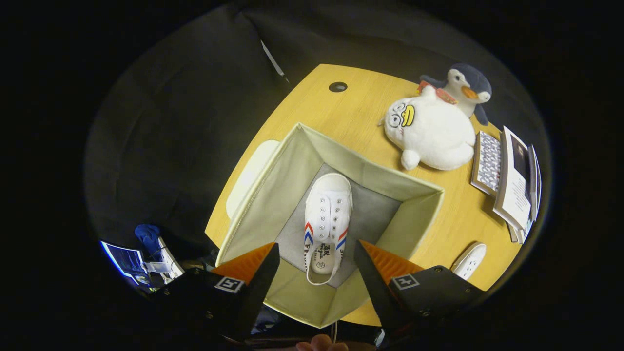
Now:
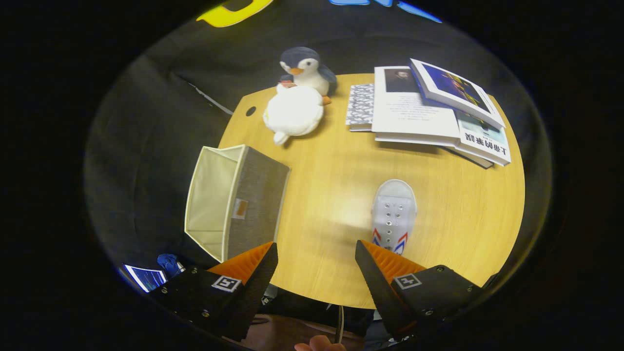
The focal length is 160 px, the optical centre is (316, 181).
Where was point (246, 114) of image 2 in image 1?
[330, 88]
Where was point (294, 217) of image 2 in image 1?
hidden
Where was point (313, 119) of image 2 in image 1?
[462, 160]
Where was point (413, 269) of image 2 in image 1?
on the gripper
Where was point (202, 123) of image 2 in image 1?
[248, 77]
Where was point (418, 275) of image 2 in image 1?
on the gripper
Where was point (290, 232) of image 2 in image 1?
hidden
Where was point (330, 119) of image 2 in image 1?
hidden
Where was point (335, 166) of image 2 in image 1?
[448, 216]
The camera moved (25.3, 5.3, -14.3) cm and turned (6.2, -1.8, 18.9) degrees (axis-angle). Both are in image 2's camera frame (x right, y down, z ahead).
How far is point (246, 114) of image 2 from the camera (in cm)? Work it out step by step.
Same point in image 1: (330, 88)
Lens distortion: too large to triangulate
Estimated depth ≈ 59.1 cm
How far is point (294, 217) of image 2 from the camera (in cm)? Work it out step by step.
Same point in image 1: hidden, so can't triangulate
Estimated depth ≈ 36.9 cm
